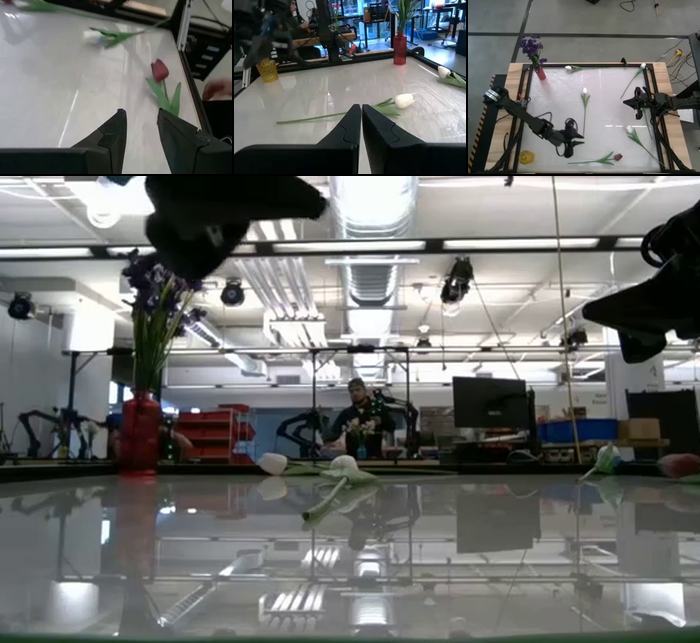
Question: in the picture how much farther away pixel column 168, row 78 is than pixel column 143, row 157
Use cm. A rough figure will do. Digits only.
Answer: 14

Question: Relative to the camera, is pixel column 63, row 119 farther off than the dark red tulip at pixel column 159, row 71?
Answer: No

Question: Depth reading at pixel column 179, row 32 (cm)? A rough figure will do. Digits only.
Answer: 48

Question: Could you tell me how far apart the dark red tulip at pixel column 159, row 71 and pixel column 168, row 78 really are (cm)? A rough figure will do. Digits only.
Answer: 5

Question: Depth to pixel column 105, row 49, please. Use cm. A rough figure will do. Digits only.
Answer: 39

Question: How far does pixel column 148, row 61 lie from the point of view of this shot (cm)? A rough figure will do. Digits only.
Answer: 39

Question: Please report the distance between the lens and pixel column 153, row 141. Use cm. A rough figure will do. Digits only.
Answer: 25

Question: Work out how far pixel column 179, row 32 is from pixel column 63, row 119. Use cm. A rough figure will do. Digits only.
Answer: 42

